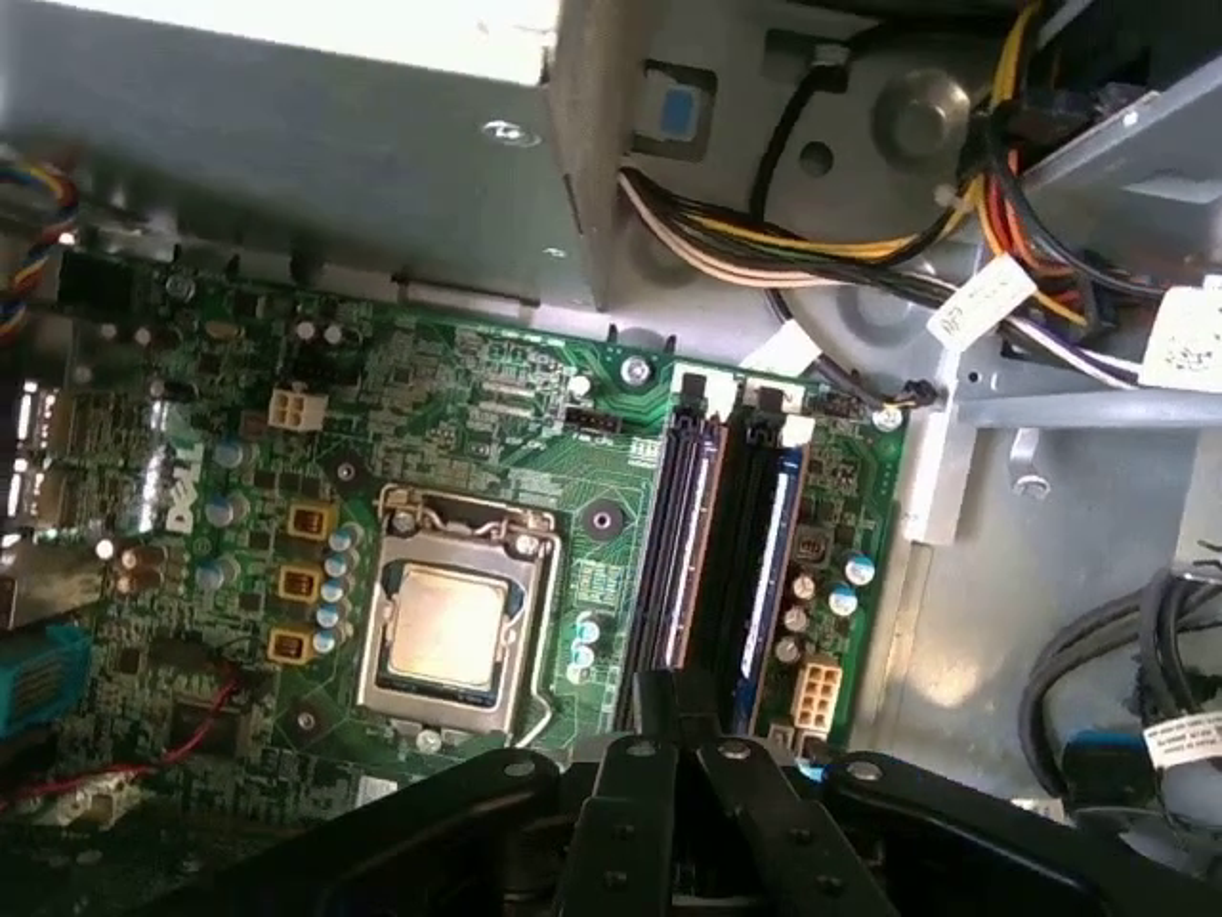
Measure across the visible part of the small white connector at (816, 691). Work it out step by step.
True size ≈ 2.0 cm
Opposite edges: (808, 735), (822, 664)
Size in pixels = √((822 − 808)² + (735 − 664)²) = 72 px
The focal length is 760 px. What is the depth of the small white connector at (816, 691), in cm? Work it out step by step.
Depth = focal length × true size ÷ size in pixels = 760 × 2.0 ÷ 72 = 21.1 cm
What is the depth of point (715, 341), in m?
0.221
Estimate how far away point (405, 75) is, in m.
0.074
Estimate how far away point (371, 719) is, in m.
0.221
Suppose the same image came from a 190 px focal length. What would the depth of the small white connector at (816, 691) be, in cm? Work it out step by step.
Depth = focal length × true size ÷ size in pixels = 190 × 2.0 ÷ 72 = 5.3 cm
